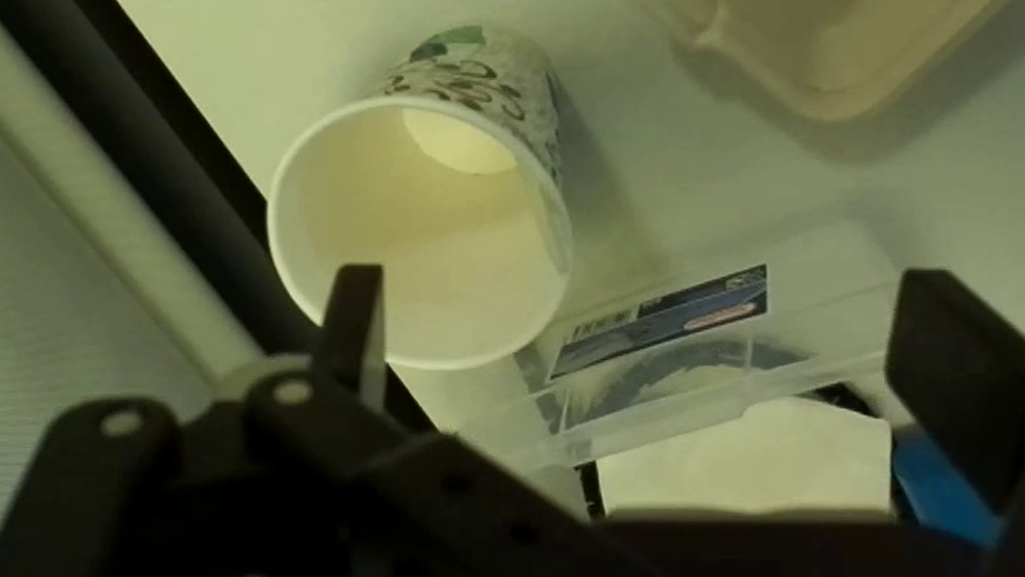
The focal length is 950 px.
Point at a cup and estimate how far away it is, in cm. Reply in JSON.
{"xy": [418, 176], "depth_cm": 36.1}
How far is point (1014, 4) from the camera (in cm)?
31.8
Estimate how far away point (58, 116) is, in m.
0.427
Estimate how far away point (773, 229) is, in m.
0.372
